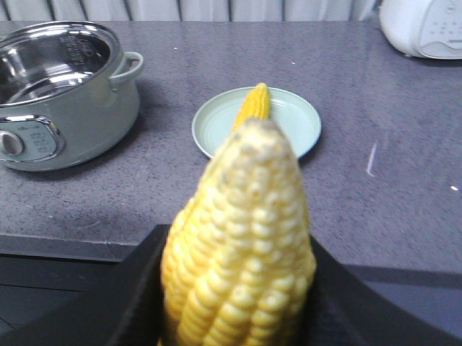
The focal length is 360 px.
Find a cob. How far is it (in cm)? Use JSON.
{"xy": [240, 262], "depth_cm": 7.6}
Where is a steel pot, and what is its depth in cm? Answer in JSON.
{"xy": [69, 97], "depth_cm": 45.8}
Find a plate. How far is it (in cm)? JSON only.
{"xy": [297, 118], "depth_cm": 57.2}
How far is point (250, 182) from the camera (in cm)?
7.5
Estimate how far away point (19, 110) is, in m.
0.440
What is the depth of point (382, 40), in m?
0.754
